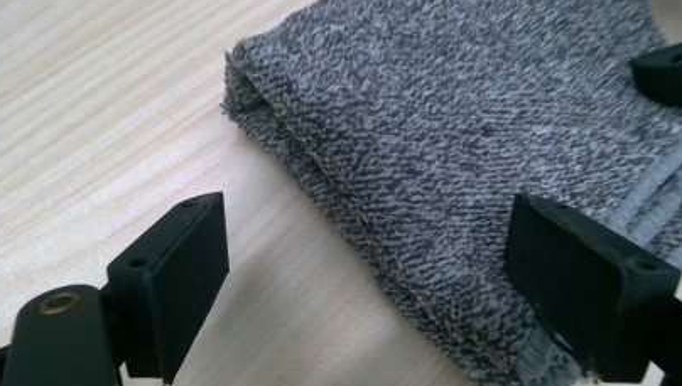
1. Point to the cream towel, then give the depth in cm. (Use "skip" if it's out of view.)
skip
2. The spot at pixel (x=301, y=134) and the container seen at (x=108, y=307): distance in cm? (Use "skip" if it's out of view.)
skip
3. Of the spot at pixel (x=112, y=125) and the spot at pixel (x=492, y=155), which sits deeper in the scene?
the spot at pixel (x=112, y=125)
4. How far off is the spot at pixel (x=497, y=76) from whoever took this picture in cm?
12.1 centimetres
